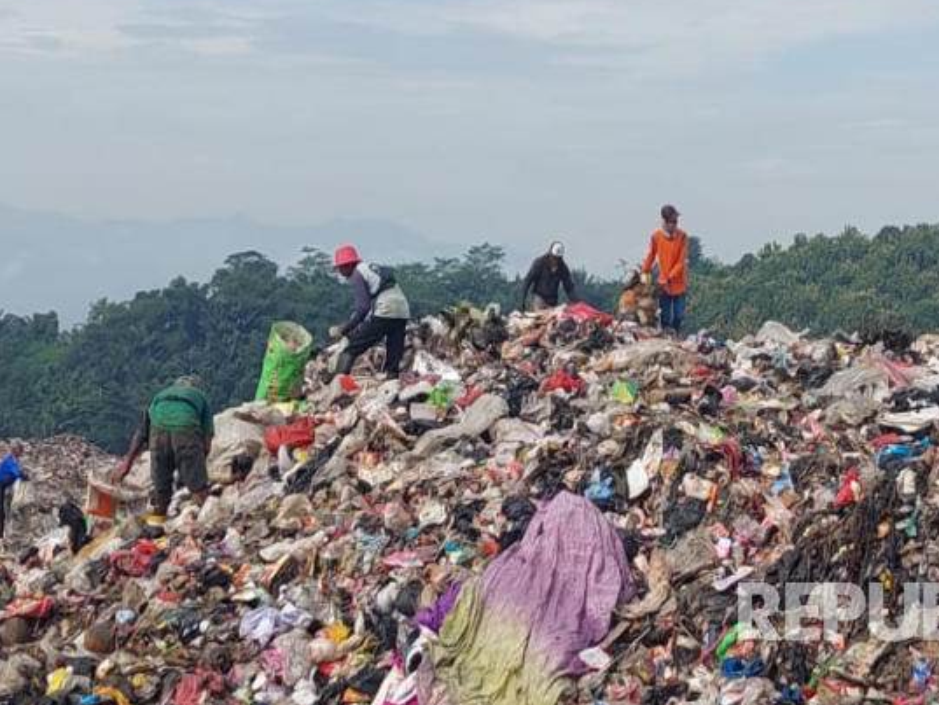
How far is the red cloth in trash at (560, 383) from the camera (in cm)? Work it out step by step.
Endpoints: (541, 384), (585, 385)
Real size ≈ 30.1 cm
Size in pixels = √((585 - 541)² + (385 - 384)²) = 44 px
Focal length ≈ 1510 px
Depth = focal length · real size / size in pixels = 1510 · 30.1 / 44 = 1033.0 cm
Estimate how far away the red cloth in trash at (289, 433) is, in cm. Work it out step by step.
Endpoints: (264, 441), (315, 429)
Real size ≈ 36.4 cm
Size in pixels = √((315 - 264)² + (441 - 429)²) = 52 px
Depth = focal length · real size / size in pixels = 1510 · 36.4 / 52 = 1057.0 cm
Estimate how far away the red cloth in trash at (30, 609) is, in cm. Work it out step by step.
Endpoints: (7, 611), (54, 606)
Real size ≈ 27.8 cm
Size in pixels = √((54 - 7)² + (611 - 606)²) = 47 px
Depth = focal length · real size / size in pixels = 1510 · 27.8 / 47 = 893.1 cm
